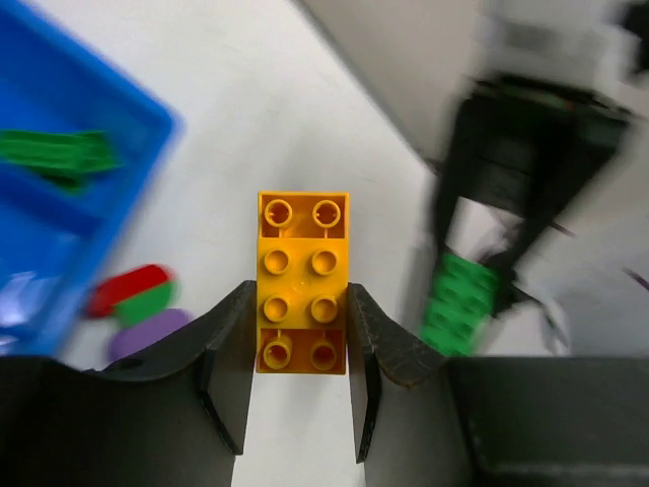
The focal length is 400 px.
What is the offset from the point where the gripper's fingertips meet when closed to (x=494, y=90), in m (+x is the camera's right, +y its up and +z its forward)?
(0.094, 0.095, 0.047)

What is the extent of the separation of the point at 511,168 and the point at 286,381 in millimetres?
291

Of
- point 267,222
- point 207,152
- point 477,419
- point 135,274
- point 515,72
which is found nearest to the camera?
point 477,419

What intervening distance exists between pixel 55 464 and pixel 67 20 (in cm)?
41.5

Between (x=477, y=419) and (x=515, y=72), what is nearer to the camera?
(x=477, y=419)

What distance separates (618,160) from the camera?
18.1 cm

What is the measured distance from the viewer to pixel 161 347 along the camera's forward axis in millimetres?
86

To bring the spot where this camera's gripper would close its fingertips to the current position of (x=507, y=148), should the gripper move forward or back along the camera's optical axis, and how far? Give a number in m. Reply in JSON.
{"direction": "forward", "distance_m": 0.062}

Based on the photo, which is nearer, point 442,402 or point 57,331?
point 442,402

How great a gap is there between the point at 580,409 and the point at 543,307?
3.465ft

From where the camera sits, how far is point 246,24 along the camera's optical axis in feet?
1.61

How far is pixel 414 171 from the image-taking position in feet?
2.24

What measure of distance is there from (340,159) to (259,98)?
0.14m

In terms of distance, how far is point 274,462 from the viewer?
37.2 centimetres

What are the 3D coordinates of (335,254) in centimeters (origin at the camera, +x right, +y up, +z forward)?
(0.6, -0.2, 13.0)

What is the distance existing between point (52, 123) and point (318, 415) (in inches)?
14.27

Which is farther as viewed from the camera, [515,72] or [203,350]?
[515,72]

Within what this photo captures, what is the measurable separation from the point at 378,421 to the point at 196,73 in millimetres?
433

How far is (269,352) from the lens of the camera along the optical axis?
0.460 feet

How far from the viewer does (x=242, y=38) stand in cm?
47.8

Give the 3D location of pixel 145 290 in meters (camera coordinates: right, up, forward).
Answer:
(-0.129, -0.033, 0.300)

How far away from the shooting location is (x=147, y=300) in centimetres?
29.9

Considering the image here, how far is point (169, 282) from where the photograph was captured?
314 millimetres

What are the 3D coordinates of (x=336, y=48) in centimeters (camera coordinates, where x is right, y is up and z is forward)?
(3.0, 31.0, 61.7)

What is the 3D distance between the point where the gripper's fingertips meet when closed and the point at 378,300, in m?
0.40

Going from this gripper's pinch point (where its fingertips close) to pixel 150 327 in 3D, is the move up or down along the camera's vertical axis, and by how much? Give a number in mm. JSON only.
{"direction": "down", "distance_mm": 43}

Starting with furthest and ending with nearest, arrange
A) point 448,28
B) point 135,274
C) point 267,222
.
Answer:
point 448,28, point 135,274, point 267,222
